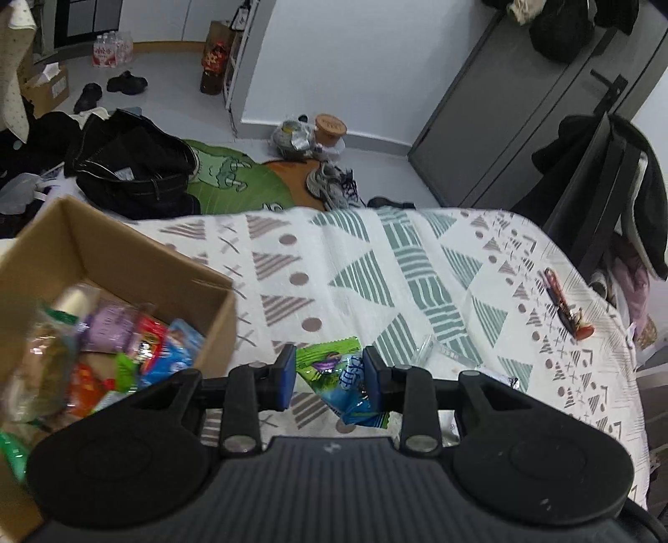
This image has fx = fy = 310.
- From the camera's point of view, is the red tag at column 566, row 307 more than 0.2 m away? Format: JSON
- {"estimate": true}
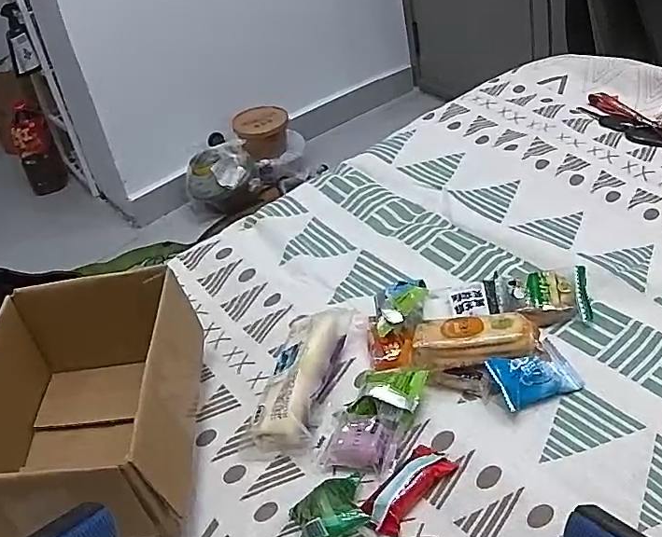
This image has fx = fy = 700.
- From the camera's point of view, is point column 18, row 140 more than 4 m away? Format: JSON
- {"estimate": false}
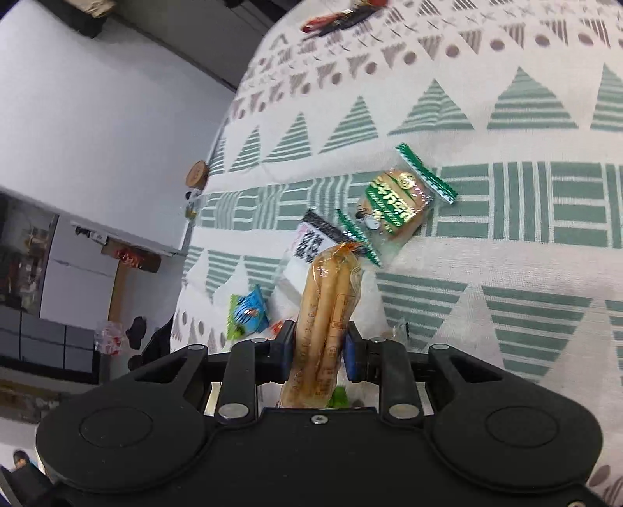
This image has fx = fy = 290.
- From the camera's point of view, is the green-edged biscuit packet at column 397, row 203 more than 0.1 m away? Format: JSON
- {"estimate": true}
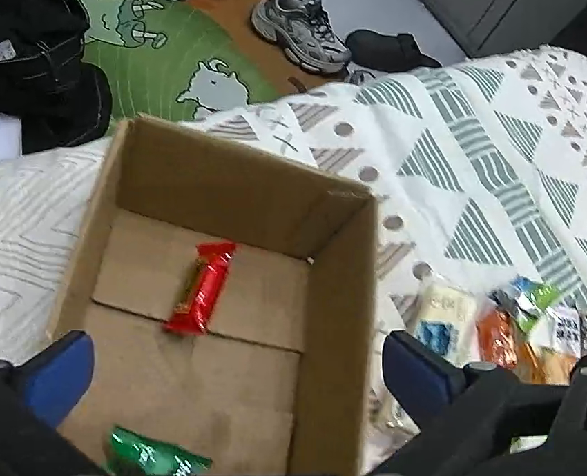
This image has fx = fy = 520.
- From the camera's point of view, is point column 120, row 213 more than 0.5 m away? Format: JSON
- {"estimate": false}
